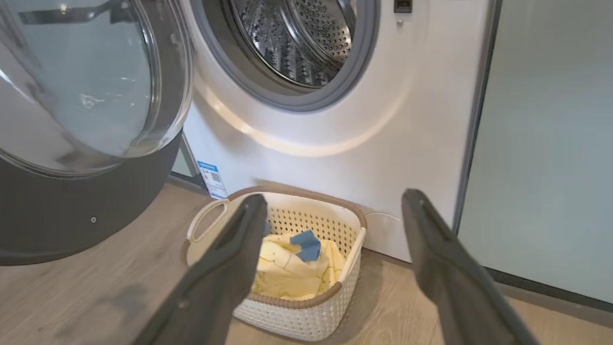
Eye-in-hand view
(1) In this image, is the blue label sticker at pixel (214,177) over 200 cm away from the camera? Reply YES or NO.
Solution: NO
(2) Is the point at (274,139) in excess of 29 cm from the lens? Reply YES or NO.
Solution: YES
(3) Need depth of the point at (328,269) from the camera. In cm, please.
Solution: 59 cm
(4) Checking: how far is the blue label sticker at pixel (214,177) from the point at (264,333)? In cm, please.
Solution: 38 cm
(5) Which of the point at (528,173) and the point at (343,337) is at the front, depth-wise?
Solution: The point at (528,173)
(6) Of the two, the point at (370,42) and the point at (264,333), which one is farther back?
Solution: The point at (264,333)
